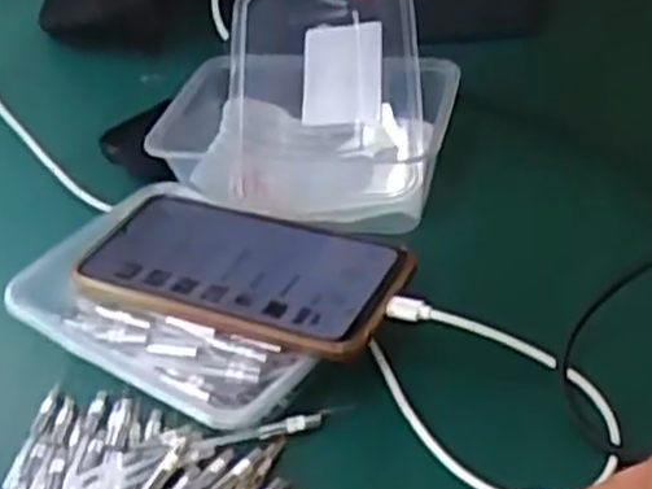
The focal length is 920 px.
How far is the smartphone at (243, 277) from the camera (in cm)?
46.7
